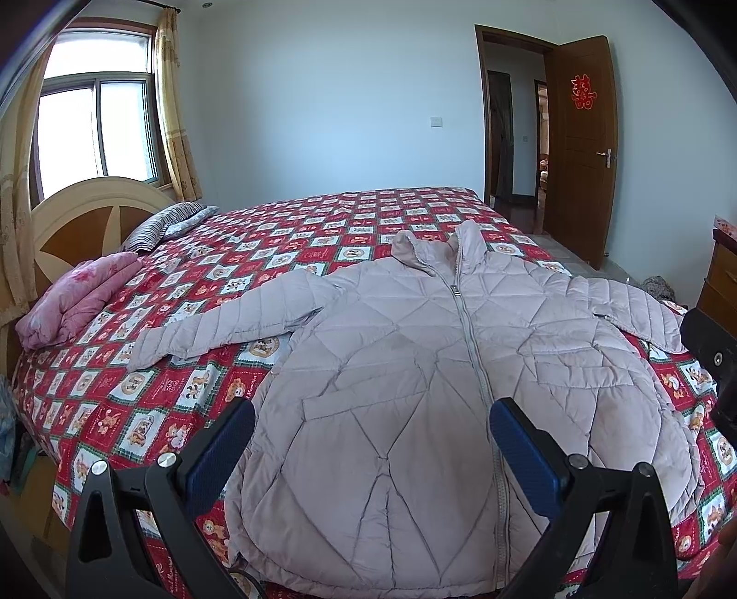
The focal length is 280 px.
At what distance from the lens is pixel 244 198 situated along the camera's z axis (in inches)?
86.33

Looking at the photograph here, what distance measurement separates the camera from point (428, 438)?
240mm

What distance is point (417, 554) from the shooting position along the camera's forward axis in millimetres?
162

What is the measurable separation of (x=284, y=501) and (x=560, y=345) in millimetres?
353

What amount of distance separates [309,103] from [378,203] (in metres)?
1.481

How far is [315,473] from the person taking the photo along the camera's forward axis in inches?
8.73

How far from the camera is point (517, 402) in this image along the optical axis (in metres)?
0.250

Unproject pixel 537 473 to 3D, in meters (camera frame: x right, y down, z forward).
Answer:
(0.050, 0.047, 0.064)

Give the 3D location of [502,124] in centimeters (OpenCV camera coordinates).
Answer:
(184.9, -271.2, 298.3)

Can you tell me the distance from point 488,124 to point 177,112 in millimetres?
2481

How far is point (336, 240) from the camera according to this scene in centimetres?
75.7

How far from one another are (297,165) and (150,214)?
1.258 m

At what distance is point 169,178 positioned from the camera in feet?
4.968

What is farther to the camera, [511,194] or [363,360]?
[511,194]

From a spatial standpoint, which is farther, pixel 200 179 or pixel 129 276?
pixel 200 179

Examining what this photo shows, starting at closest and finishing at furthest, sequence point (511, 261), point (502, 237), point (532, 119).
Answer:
point (511, 261)
point (502, 237)
point (532, 119)

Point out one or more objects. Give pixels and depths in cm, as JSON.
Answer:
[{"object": "pale quilted jacket", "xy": [414, 369], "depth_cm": 31.7}, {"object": "bed", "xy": [165, 296], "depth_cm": 62.7}]

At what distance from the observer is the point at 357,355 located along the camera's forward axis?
0.344 metres
